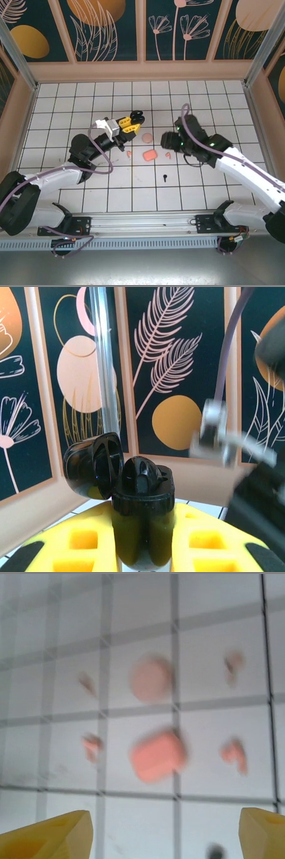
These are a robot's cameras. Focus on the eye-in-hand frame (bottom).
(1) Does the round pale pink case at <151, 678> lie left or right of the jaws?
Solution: left
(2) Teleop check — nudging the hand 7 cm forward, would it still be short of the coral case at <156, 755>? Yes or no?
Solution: yes
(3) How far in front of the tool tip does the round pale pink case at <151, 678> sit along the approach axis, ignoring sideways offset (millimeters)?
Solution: ~211 mm
